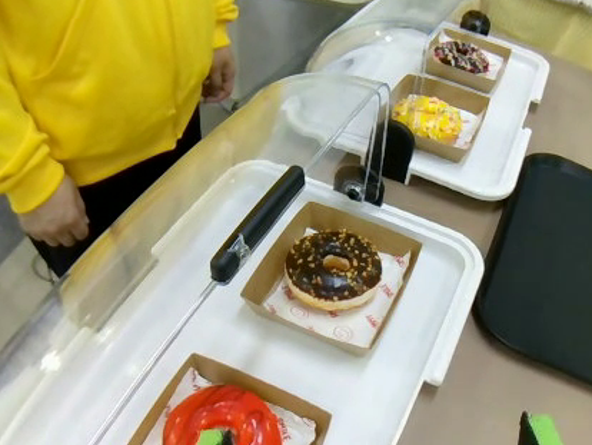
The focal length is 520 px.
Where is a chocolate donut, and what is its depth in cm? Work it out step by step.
Pixel: (332, 263)
Edge pixels: (286, 269), (381, 269)
Span in pixels = 381 − 286 = 95 px
Real span ≈ 9.1 cm
Depth = focal length × real span / span in pixels = 520 × 9.1 / 95 = 49.8 cm
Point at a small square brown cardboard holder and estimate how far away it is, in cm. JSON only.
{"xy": [220, 374], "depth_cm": 41.6}
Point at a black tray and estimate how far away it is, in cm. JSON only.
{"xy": [584, 291], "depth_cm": 54.0}
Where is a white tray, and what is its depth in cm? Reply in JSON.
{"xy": [368, 392], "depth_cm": 44.6}
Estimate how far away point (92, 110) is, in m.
0.513
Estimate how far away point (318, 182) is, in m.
0.581
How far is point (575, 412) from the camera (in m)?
0.448
